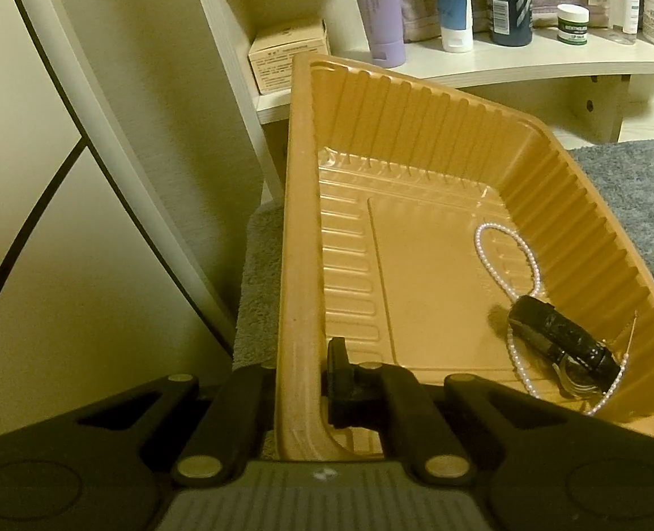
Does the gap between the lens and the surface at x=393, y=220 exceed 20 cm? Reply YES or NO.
YES

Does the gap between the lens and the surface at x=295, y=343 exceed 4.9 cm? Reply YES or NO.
YES

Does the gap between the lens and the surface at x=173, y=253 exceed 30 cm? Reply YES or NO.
YES

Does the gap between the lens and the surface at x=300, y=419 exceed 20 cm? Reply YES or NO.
NO

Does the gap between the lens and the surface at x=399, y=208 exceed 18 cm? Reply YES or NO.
YES

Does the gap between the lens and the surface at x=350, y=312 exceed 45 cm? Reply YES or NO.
NO

